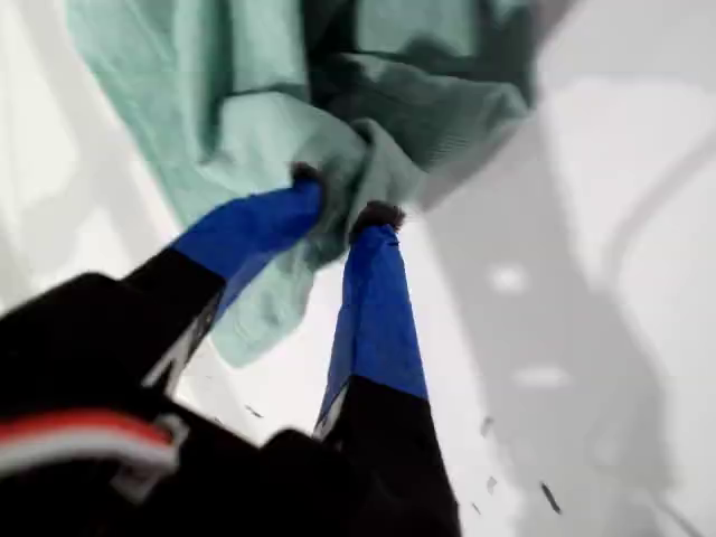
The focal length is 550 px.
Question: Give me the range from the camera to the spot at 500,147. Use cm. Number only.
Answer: 18.3

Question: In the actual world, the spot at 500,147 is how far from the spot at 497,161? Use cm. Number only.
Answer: 0.5

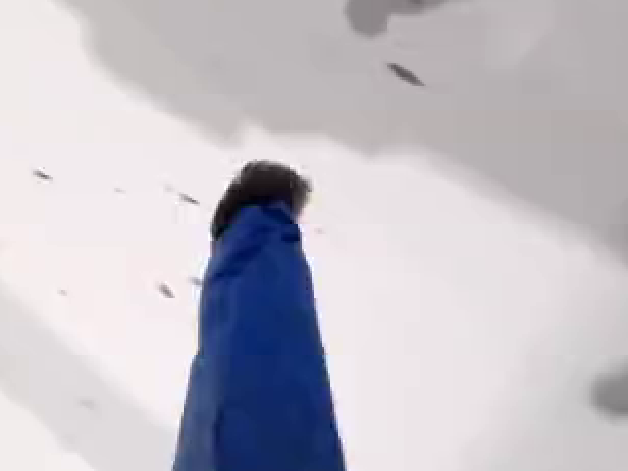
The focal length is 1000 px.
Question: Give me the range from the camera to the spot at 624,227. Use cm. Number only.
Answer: 16.8

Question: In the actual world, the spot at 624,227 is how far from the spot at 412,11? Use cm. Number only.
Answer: 4.9

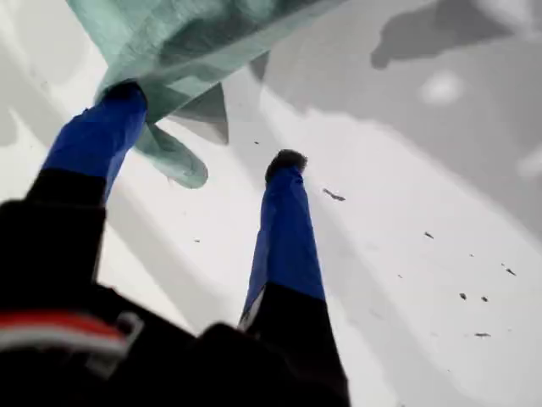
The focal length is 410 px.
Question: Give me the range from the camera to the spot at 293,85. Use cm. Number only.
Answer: 18.6

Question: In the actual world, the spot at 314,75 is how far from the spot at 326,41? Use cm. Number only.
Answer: 1.5

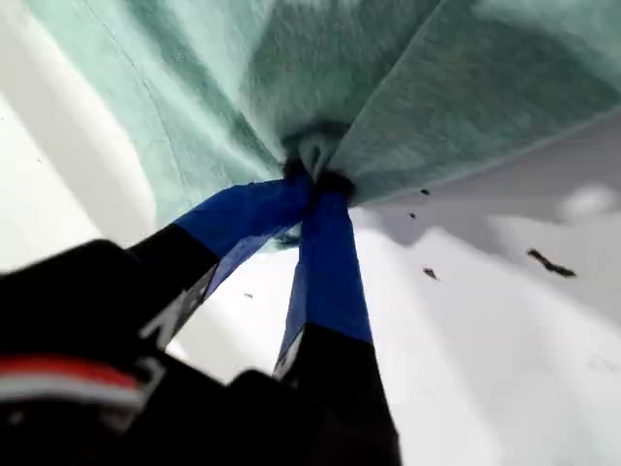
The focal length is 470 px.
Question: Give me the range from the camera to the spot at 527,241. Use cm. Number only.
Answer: 12.2

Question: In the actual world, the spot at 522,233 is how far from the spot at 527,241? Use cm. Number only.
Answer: 0.2

